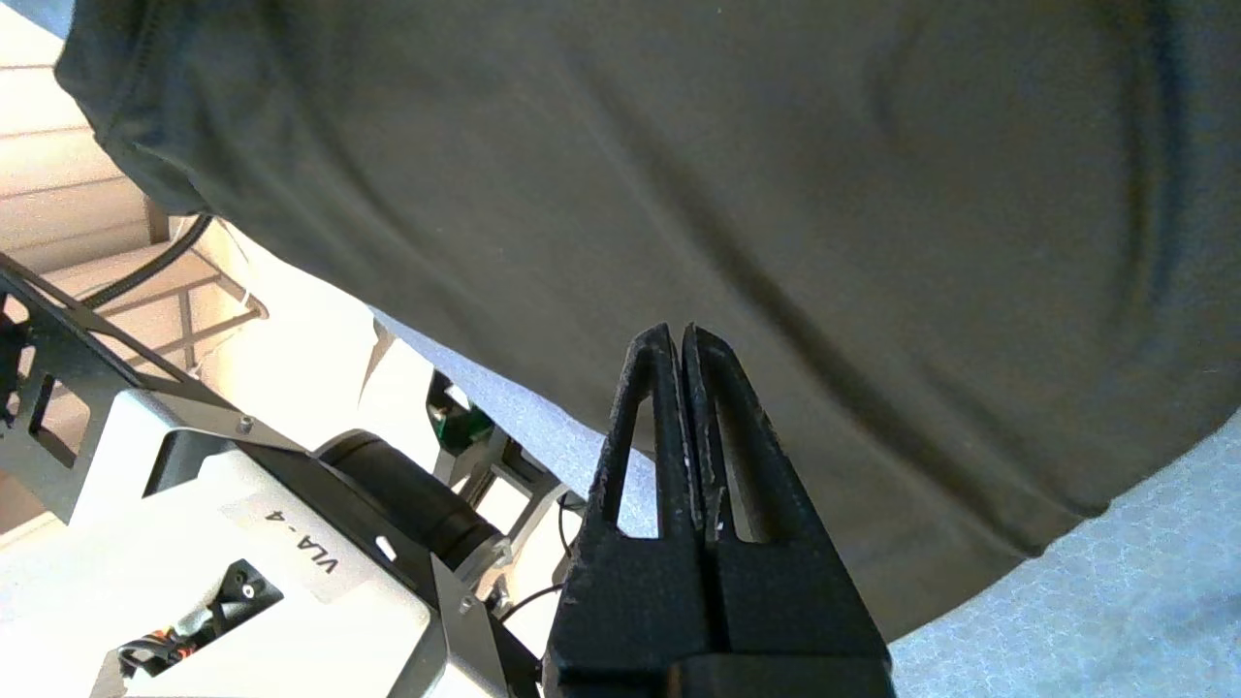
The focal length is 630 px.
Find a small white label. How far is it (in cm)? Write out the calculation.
Location: (269, 515)
Edges: (278, 564), (319, 517)
Span in pixels = sqrt((319 - 278)**2 + (564 - 517)**2) = 62 px
Actual span ~ 4.3 cm
Depth = focal length * actual span / span in pixels = 630 * 4.3 / 62 = 43.7 cm
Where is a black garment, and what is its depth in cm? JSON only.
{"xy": [911, 187], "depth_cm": 14.0}
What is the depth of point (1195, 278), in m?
0.121
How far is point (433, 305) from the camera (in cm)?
23.7
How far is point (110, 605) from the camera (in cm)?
34.2
